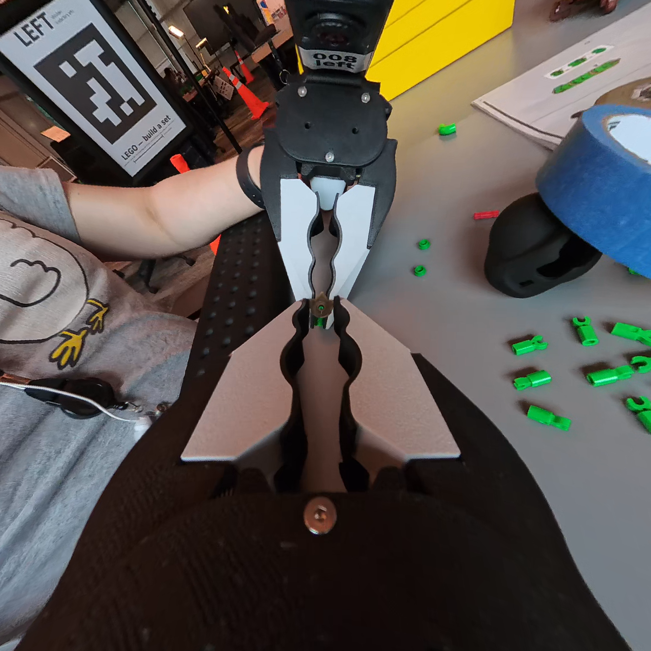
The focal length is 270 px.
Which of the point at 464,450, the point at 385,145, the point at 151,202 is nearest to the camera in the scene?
the point at 464,450

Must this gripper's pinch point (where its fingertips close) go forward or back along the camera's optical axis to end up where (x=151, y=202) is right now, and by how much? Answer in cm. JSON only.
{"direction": "forward", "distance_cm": 20.3}

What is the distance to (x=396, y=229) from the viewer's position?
24.0cm

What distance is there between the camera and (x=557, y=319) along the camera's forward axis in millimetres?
141

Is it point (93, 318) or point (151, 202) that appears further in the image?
point (151, 202)

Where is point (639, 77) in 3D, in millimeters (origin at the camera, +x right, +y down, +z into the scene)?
(237, -187, 206)

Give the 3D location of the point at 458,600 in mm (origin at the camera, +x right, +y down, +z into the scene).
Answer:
(20, 41, 41)

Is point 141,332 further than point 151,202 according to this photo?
No

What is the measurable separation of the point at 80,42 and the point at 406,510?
93.7 centimetres

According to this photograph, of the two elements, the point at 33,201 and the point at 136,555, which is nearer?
the point at 136,555

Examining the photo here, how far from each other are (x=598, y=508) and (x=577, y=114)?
27.4 centimetres

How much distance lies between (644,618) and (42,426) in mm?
310

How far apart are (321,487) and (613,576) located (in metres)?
0.113

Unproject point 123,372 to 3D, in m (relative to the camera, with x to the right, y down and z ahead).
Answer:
(-0.173, 0.040, 0.234)

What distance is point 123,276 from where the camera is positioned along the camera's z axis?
2.566 m

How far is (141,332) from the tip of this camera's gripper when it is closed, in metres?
0.210

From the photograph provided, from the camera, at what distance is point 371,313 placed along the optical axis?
0.656 ft

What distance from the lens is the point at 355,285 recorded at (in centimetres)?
22.3

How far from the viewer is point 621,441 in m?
0.107

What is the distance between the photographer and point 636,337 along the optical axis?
120 mm

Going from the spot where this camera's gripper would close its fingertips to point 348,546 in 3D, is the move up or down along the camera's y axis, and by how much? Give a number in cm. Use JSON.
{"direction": "down", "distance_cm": 5.1}

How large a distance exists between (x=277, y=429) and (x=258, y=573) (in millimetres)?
29

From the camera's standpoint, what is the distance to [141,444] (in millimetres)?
67

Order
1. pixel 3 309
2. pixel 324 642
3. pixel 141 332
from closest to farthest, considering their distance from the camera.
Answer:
pixel 324 642 → pixel 3 309 → pixel 141 332

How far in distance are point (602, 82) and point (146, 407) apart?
1.510ft

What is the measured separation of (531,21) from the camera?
34.4 centimetres

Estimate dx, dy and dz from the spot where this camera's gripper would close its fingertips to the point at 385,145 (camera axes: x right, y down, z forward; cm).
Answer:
(4.1, -10.5, 2.6)
